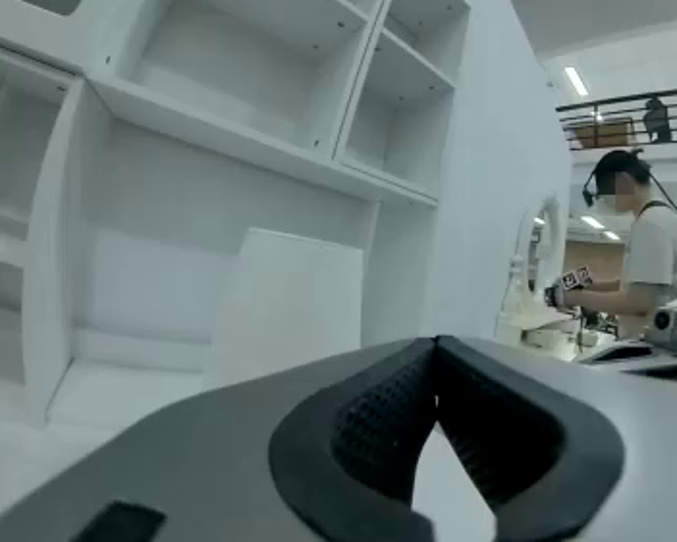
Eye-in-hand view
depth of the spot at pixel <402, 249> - 74.6 centimeters.
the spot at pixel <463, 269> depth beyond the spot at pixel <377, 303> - 26.3 centimeters.
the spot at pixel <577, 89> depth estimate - 306.8 centimeters.
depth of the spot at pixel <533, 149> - 126.4 centimeters.
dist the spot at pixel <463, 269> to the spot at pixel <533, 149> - 89.6 centimeters.
